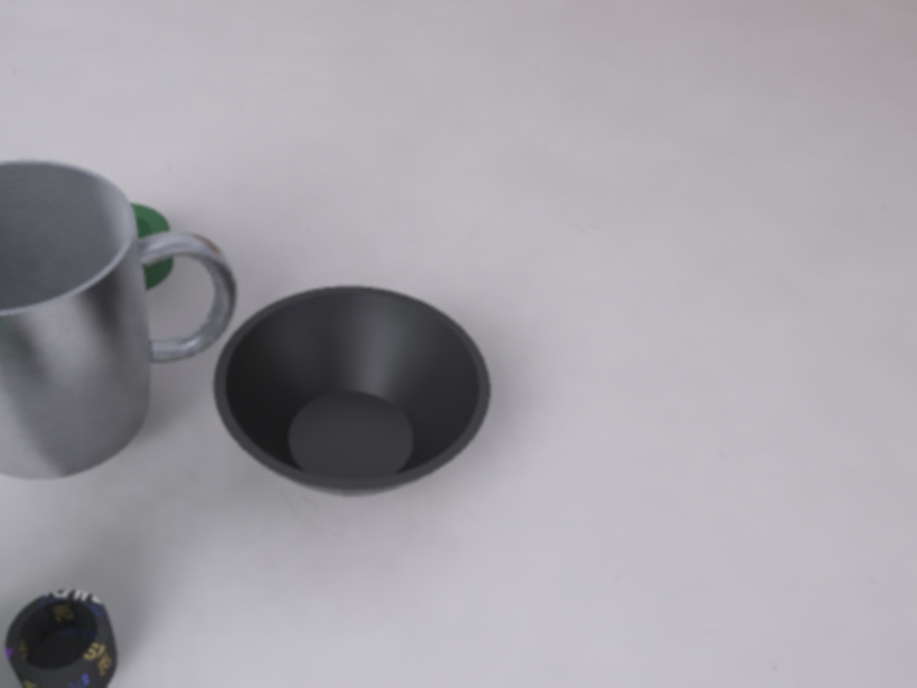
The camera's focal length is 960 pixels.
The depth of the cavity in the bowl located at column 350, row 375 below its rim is 1.5 inches.
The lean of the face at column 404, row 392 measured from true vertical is 35 degrees.
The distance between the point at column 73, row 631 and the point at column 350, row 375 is 6.0 inches.
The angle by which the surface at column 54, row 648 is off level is 1 degree.
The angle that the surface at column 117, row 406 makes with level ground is 85 degrees.
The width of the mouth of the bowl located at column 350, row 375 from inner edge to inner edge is 3.9 inches.
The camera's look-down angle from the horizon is 45 degrees.
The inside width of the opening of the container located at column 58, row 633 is 1.0 inches.
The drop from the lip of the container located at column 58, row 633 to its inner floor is 0.7 inches.
